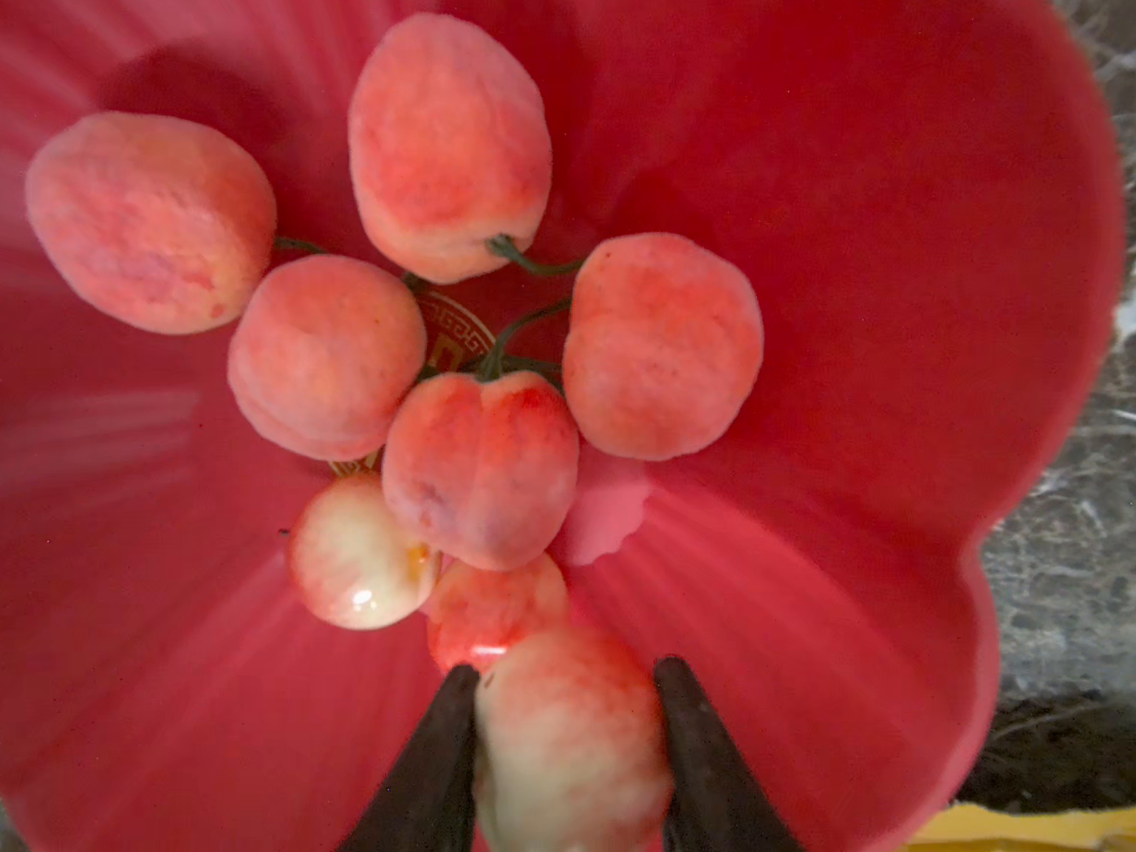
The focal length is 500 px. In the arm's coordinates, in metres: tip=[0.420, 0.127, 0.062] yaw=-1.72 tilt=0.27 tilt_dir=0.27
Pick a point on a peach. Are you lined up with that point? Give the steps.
Peach: at (566, 740)
Going straight down, the gripper lands at: (571, 690)
Offset right in the picture ≈ 0.002 m
Offset up in the picture ≈ 0.011 m, ignoring height (the point only appears below the landing spot because of the viewpoint)
Picture right, in the arm's axes = (cos(yaw), sin(yaw)) = (cos(-1.72), sin(-1.72)) = (-0.149, -0.989)
Picture up, in the arm's axes = (-sin(yaw), cos(yaw)) = (0.989, -0.149)
Move = offset right * picture right + offset up * picture up = 0.002 * (-0.149, -0.989) + 0.011 * (0.989, -0.149) = (0.011, -0.004) m
Goal = tip + move = (0.420, 0.127) + (0.011, -0.004) = (0.431, 0.123) m
Length of the move = sqrt(0.011^2 + (-0.004)^2) = 0.012 m
Lined up (within 0.02 m)? 0.012 < 0.02, so yes
